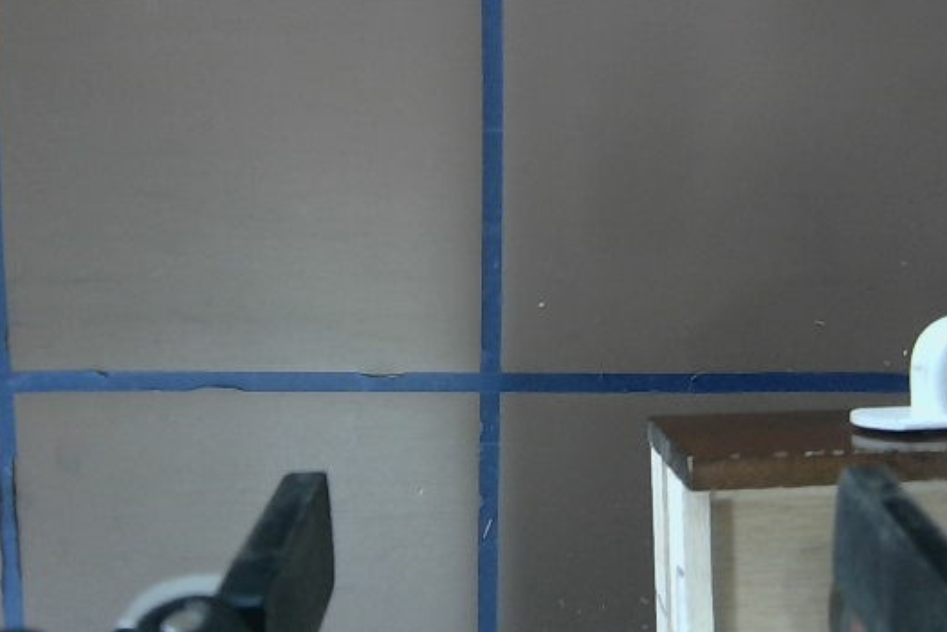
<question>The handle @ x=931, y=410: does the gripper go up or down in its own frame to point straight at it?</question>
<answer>down</answer>
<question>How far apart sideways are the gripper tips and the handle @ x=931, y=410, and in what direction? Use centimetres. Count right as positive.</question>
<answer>11.1</answer>
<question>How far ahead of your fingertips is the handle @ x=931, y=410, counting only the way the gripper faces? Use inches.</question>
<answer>3.8</answer>
